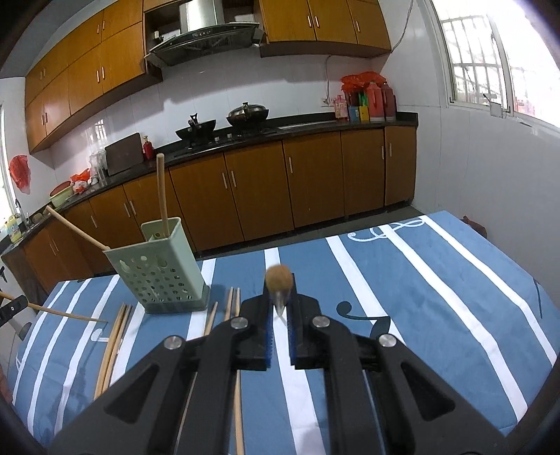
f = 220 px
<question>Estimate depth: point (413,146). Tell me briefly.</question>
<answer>The camera is separated from point (413,146) by 149.2 cm.</answer>
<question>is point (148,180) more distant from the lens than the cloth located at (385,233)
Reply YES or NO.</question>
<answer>YES</answer>
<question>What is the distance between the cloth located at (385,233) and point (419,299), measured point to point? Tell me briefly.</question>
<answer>The cloth located at (385,233) and point (419,299) sit about 20.3 cm from each other.</answer>
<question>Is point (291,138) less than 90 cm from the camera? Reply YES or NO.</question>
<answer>NO</answer>
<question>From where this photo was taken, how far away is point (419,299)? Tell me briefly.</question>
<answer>Point (419,299) is at a depth of 26.8 cm.</answer>
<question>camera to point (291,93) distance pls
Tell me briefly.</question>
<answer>In camera coordinates, point (291,93) has a depth of 167.1 cm.</answer>
